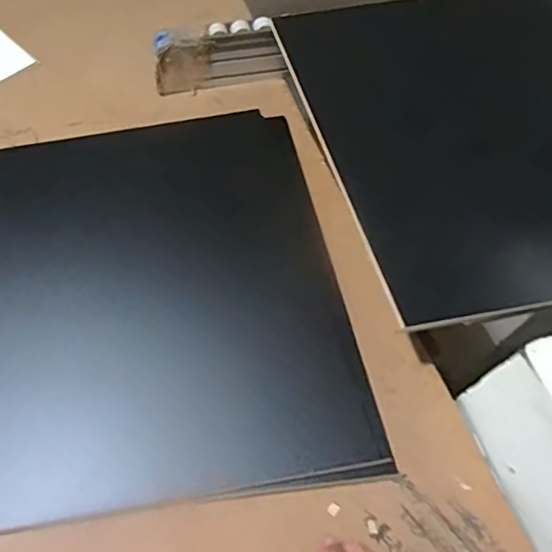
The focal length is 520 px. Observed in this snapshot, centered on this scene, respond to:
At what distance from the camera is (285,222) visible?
0.880 meters

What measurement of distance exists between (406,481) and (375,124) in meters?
0.543

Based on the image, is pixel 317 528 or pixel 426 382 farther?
pixel 426 382

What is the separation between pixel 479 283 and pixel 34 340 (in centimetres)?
65.5

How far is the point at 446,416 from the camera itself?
73.0 centimetres

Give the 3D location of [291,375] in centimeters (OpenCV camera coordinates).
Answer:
(1.7, 14.6, 86.5)

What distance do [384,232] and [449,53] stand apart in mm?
329

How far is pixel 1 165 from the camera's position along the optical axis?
78.5 centimetres

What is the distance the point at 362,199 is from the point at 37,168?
0.540m

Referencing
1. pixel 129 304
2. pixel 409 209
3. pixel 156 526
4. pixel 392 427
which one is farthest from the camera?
pixel 409 209

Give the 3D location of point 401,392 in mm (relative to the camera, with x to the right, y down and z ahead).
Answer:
(150, 137, 729)

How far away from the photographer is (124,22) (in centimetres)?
103.1

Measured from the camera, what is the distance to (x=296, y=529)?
0.638 m

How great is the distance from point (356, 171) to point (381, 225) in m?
0.100

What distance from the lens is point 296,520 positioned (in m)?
0.643

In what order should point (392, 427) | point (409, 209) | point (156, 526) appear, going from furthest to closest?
point (409, 209) > point (392, 427) > point (156, 526)

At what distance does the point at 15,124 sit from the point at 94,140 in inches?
9.24

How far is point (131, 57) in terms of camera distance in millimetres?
994

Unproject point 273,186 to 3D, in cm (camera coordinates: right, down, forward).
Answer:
(-0.7, -15.4, 87.2)

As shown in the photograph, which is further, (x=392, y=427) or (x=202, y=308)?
(x=202, y=308)

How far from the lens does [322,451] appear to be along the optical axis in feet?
2.734

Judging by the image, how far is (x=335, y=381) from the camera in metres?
0.863

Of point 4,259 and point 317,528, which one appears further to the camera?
point 4,259
